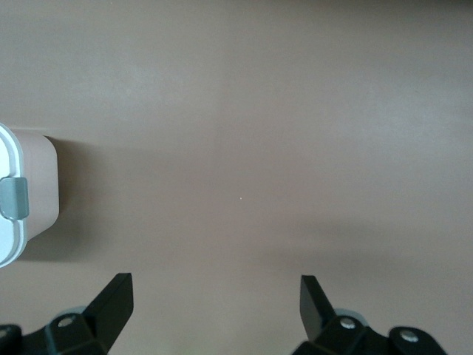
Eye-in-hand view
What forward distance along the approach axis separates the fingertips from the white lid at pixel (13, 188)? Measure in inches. 10.0 in
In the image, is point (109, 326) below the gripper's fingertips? Yes
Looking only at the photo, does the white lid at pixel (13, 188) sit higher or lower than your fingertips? Higher
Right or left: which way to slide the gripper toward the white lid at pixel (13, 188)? Left
